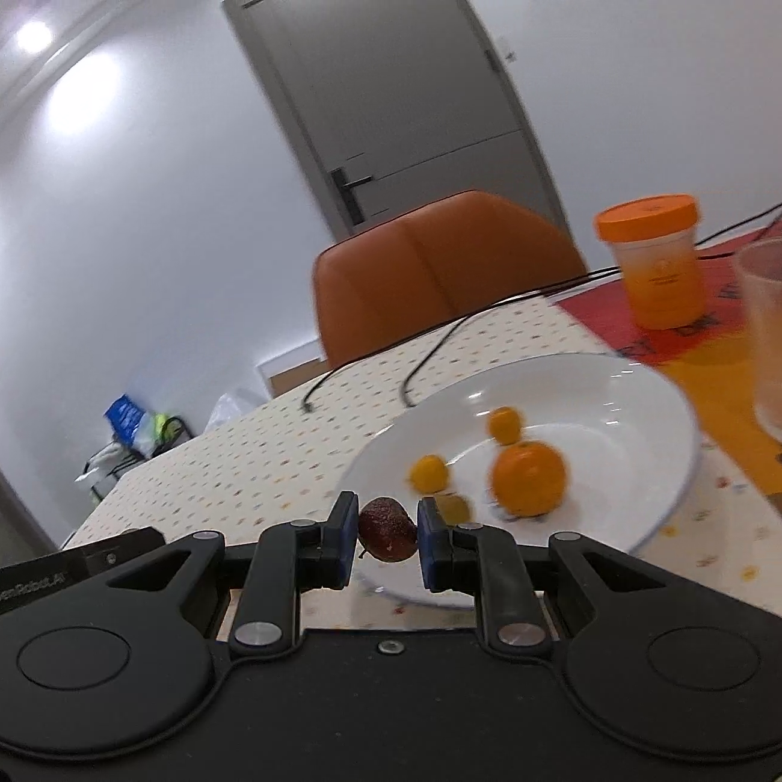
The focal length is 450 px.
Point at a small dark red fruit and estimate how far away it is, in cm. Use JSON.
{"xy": [386, 530], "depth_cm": 12.2}
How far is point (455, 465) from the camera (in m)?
0.295
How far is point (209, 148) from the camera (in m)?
1.470
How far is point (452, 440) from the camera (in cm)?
30.7
